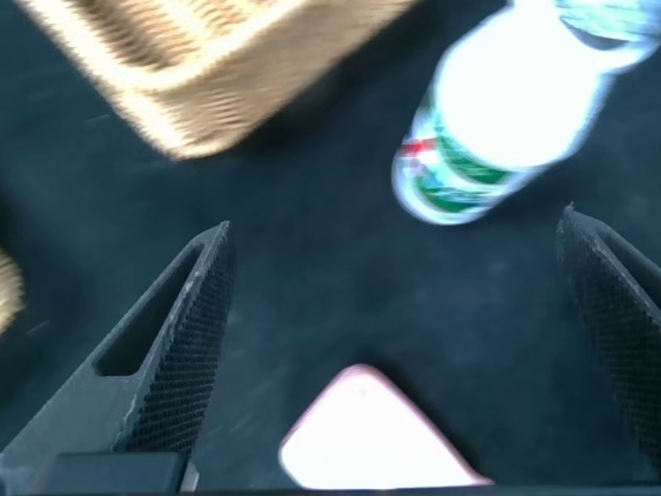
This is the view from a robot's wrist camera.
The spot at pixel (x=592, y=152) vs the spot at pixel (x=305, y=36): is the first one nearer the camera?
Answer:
No
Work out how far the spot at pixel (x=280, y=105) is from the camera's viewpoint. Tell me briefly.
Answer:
About 0.24 metres from the camera.
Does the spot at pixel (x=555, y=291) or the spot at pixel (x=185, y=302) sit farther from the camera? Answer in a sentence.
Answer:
That would be the spot at pixel (x=555, y=291).
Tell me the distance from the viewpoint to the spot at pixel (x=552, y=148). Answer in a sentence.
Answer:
The depth is 0.15 metres.
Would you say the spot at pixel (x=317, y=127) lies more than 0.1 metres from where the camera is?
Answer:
Yes
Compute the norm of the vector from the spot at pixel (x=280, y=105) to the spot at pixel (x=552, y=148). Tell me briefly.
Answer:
Close to 0.15 metres.
